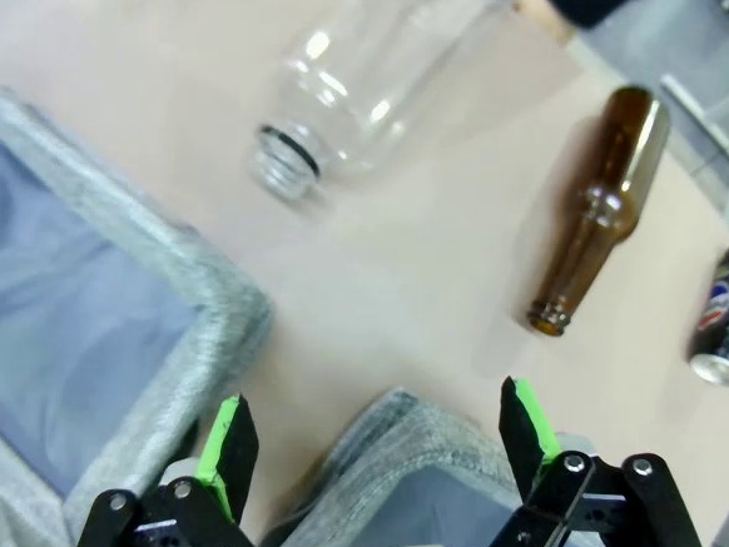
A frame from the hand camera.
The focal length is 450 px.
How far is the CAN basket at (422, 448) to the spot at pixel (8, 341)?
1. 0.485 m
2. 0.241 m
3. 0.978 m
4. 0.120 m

2

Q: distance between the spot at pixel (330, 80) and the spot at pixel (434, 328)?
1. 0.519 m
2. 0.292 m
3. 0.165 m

3

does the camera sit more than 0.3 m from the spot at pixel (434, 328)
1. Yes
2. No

2

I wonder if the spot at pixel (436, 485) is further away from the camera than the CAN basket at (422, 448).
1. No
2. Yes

2

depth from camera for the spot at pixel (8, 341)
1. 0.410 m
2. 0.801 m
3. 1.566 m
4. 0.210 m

4

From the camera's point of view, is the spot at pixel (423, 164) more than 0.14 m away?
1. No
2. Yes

2

